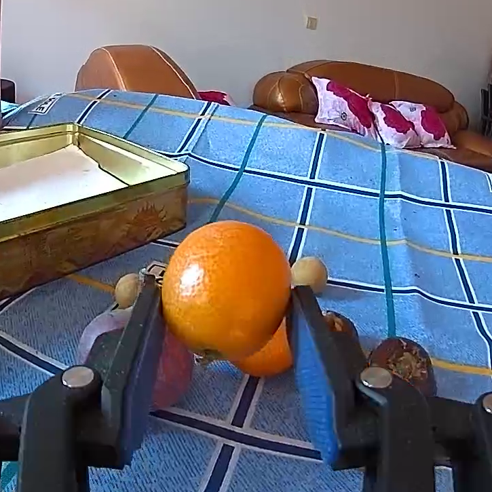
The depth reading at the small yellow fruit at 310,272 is 0.277 m.
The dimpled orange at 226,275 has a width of 0.034 m.
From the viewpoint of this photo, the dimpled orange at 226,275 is 0.104 m away.
